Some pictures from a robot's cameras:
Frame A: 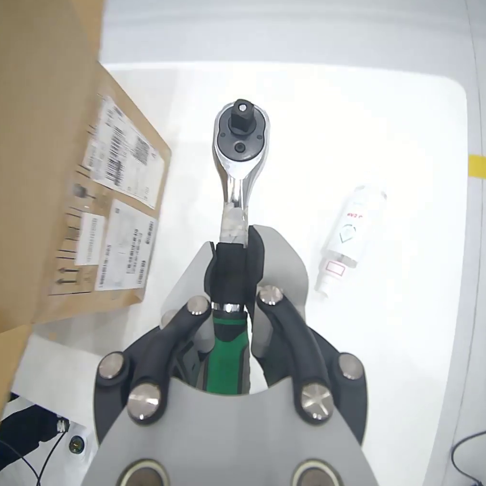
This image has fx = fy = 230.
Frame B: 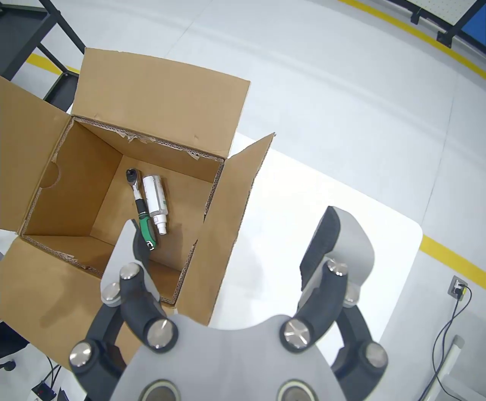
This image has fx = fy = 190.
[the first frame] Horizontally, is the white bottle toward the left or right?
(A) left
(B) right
(B) right
